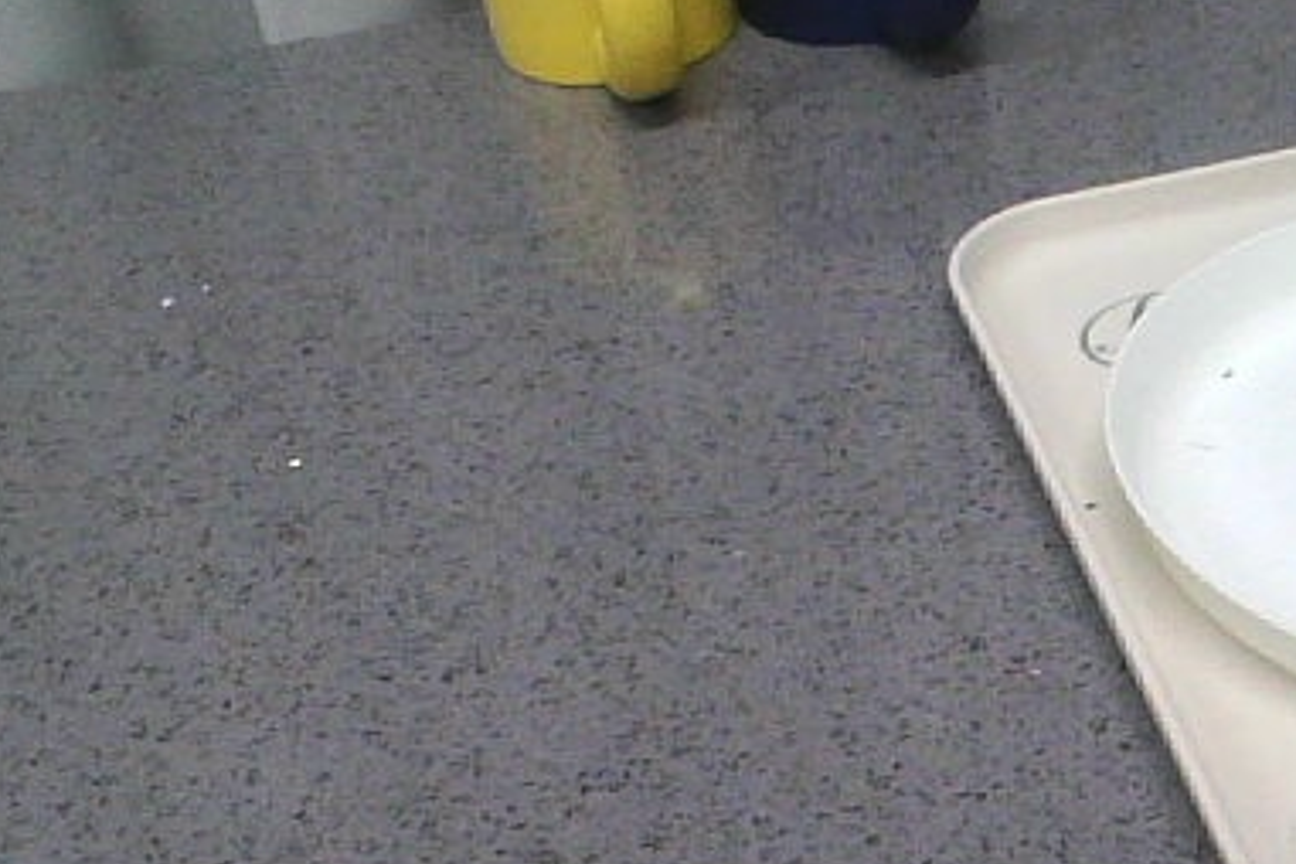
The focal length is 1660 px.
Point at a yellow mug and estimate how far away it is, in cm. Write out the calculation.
Pixel: (613, 11)
Edges: (488, 15), (736, 15)
Apparent size = 736 - 488 = 248 px
Real size: about 8.5 cm
Distance = focal length * real size / apparent size = 1660 * 8.5 / 248 = 56.9 cm
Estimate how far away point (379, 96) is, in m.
0.584
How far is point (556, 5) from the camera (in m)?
0.554
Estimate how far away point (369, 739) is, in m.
0.347
